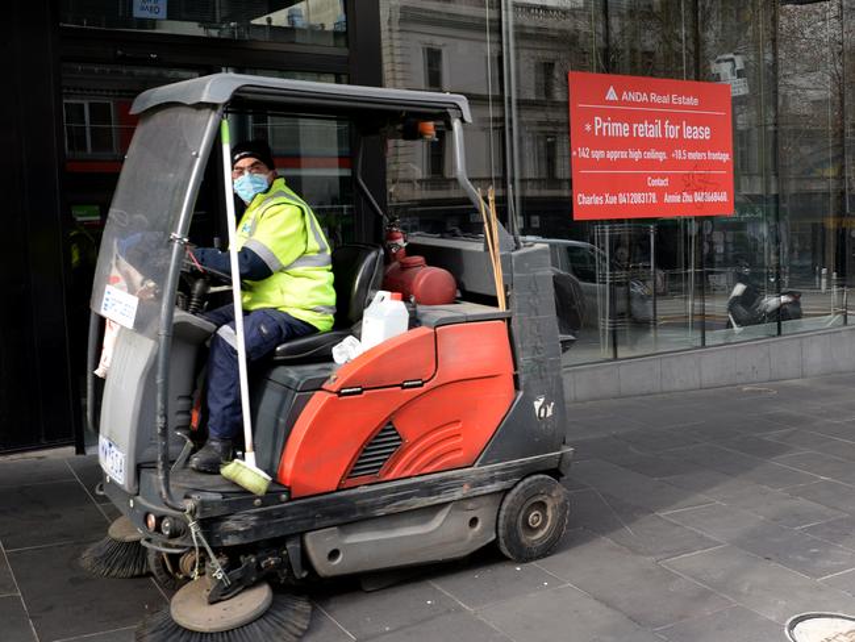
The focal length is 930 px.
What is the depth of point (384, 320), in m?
4.57
